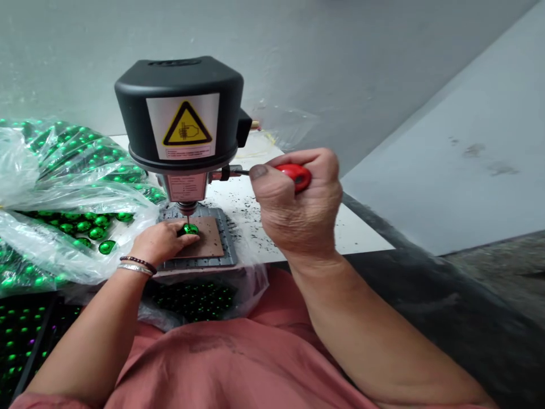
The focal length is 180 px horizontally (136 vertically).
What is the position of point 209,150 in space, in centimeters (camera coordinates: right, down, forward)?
(-3.8, -4.8, 11.5)

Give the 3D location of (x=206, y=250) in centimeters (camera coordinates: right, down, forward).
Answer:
(-10.8, 11.2, 30.8)

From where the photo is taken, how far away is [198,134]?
10.1 centimetres

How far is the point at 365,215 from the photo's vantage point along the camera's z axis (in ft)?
5.439

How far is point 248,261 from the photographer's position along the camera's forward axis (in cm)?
35.1

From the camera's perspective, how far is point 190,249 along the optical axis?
30.0cm

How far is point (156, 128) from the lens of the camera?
0.087 m

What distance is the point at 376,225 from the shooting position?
155.6 cm

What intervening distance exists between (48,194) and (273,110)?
0.821 metres

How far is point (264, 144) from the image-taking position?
72.5 cm

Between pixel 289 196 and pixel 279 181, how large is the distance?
15 mm

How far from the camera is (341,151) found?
1354 mm

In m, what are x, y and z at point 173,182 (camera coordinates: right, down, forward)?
(-0.089, -0.029, 0.155)

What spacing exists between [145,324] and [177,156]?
489mm

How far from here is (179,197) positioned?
0.180 m
